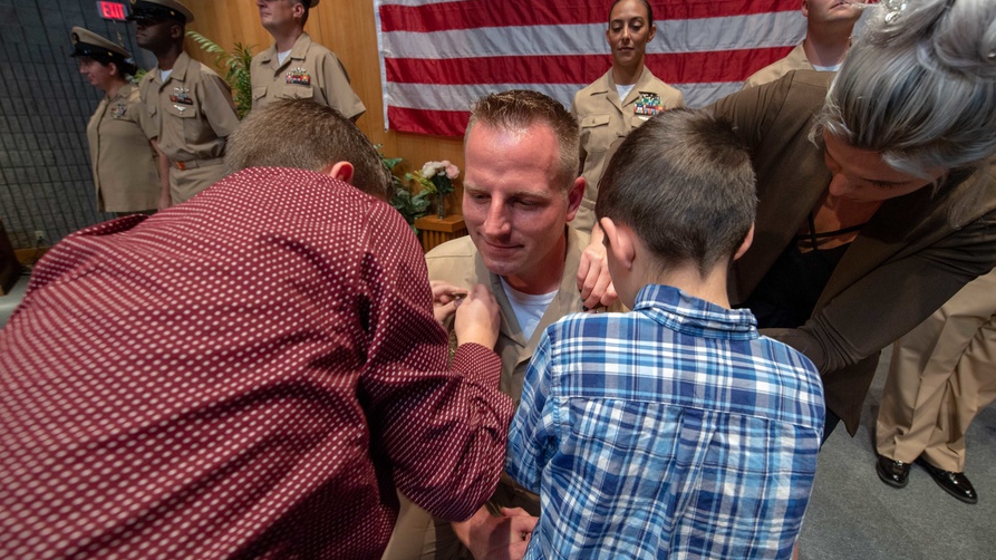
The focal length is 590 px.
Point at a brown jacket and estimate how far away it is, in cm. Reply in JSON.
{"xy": [881, 252], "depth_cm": 104.2}
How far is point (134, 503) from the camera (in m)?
0.553
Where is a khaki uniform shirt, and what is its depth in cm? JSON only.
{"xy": [510, 331], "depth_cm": 120.0}
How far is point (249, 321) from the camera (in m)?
0.603
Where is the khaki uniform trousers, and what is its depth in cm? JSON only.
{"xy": [969, 355], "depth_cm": 178.4}
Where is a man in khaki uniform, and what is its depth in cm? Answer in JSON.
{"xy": [528, 305], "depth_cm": 123.7}
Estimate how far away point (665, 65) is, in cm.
256.7
